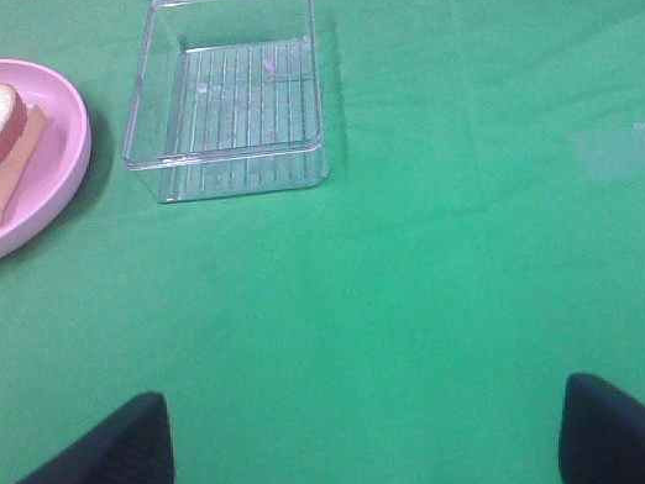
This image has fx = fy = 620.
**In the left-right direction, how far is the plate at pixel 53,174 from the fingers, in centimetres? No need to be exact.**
Left 21 centimetres

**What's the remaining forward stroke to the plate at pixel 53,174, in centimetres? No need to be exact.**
~34 centimetres

